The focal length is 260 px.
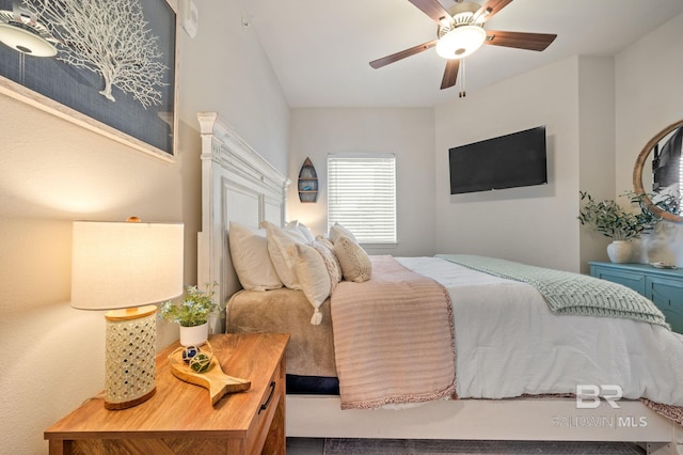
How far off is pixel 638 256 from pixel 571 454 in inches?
85.3

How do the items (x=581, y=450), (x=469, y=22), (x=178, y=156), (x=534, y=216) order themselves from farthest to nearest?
(x=534, y=216) > (x=469, y=22) > (x=581, y=450) > (x=178, y=156)

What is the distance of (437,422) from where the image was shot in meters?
1.33

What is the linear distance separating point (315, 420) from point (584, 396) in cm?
134

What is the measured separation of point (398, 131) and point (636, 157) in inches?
98.3

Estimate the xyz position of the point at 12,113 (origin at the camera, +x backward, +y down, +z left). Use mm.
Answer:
(-588, -253, 734)

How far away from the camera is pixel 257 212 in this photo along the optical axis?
6.77 ft

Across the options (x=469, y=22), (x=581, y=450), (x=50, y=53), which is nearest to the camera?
(x=50, y=53)

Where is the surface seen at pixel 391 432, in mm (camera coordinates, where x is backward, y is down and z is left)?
(-1343, 1041, -253)

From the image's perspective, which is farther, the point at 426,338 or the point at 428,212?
the point at 428,212

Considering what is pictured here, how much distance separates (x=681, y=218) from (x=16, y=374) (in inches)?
156

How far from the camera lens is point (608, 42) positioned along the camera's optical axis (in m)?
2.53

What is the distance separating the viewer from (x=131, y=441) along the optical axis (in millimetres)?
649

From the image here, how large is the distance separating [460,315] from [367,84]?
113 inches

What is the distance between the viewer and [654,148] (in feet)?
7.91

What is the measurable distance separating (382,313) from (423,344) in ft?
0.80

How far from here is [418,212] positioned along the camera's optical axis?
3859mm

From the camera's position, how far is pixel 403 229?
3836 mm

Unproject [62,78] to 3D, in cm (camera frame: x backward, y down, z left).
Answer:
(-67, -38, 71)

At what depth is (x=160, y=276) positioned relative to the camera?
70 cm

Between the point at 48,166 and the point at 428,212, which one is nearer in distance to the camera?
the point at 48,166

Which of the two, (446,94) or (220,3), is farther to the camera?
(446,94)

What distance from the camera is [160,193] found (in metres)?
1.07
